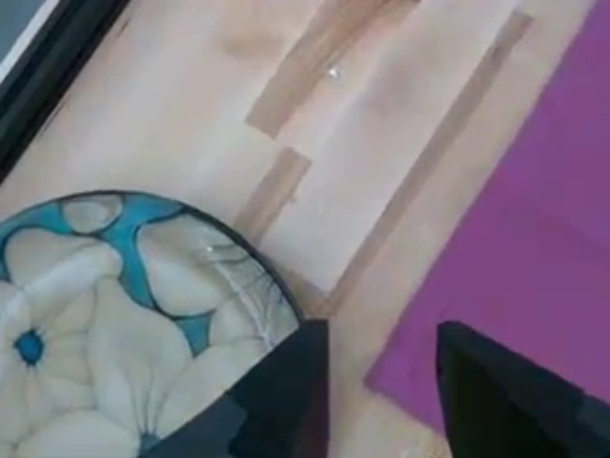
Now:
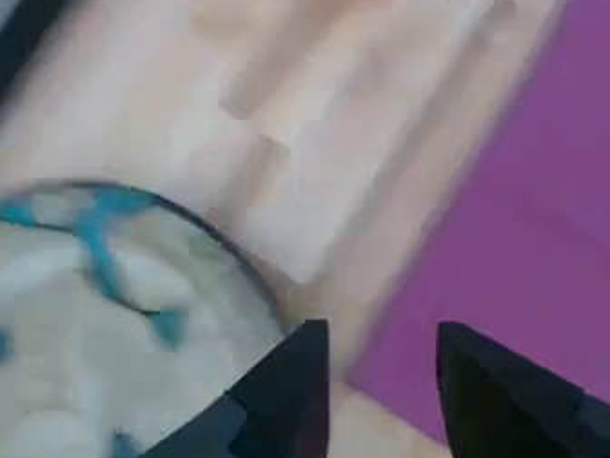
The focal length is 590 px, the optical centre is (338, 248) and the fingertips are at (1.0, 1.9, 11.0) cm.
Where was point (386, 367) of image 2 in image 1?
[402, 369]
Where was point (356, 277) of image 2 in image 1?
[376, 284]
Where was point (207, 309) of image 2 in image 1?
[234, 315]
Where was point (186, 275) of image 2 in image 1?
[212, 281]
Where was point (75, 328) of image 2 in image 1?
[107, 331]
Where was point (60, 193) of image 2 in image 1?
[92, 201]
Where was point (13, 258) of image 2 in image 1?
[48, 265]
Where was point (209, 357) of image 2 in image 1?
[236, 360]
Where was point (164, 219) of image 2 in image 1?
[192, 226]
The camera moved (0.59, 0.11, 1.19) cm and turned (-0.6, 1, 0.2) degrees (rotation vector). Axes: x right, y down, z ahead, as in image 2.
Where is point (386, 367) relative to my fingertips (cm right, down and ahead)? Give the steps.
Same point in image 1: (402, 369)
Lens distortion: small
Corrected for the turn = (402, 369) rotated by (0.6, -1, -0.2) degrees = (392, 362)
Parallax in x = 392 - 386 = 6 px, too small to triangulate
Depth ≈ 27.5 cm
Right of the camera = (x - centre x) * depth / focal length = (386 - 338) * 27.5 / 590 = 2.2 cm
Down from the camera = (y - centre y) * depth / focal length = (367 - 248) * 27.5 / 590 = 5.5 cm
Offset = (right, down, depth) - fingertips = (2.2, 5.5, 27.5) - (1.0, 1.9, 11.0) = (1.2, 3.6, 16.5) cm
Would closing now pinch that exact spot? no
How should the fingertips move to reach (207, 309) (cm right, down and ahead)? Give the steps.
Same point in image 1: (234, 315)
Lens distortion: small
Corrected for the turn = (234, 315) rotated by (0.6, -1, -0.2) degrees = (224, 309)
Parallax in x = 224 - 207 = 17 px
Pixels from centre = 224 - 338 = -114 px
Depth = (focal length * move right - pixels from centre * move ahead) / parallax = (590 * 0.59 - (-114) * 1.19) / 17 = (348.1 - (-135.66)) / 17 = 483.76 / 17 = 28.5 cm
Right of the camera = (x - centre x) * depth / focal length = (207 - 338) * 28.5 / 590 = -6.3 cm
Down from the camera = (y - centre y) * depth / focal length = (309 - 248) * 28.5 / 590 = 2.9 cm
Offset = (right, down, depth) - fingertips = (-6.3, 2.9, 28.5) - (1.0, 1.9, 11.0) = (-7.3, 1.0, 17.5) cm
Would closing now pinch that exact spot? no
